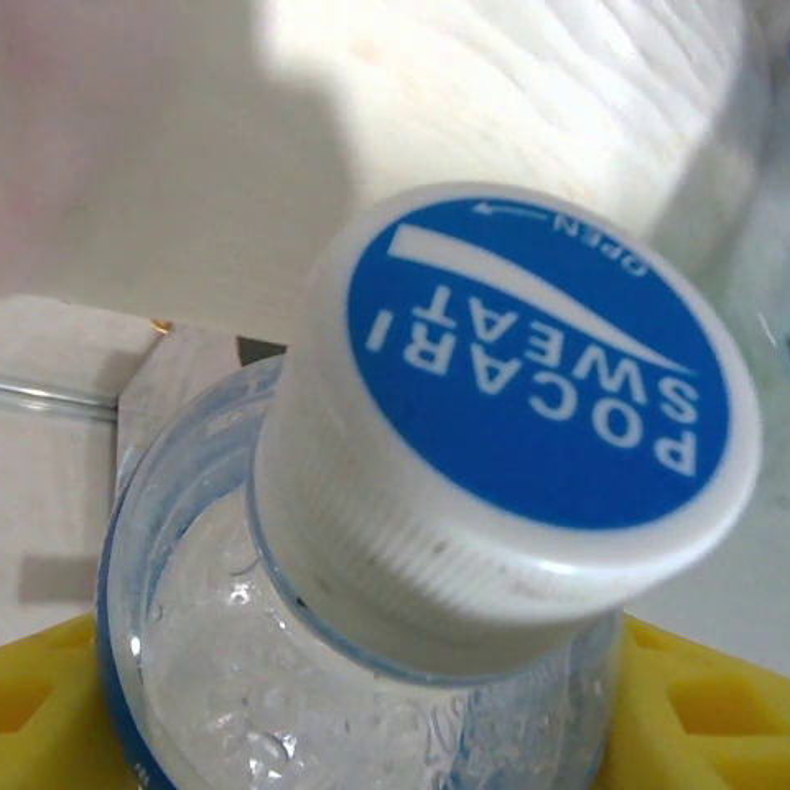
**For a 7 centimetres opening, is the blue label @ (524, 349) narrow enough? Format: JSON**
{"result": true}

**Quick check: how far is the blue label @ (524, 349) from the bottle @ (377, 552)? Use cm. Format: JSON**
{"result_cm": 2.2}

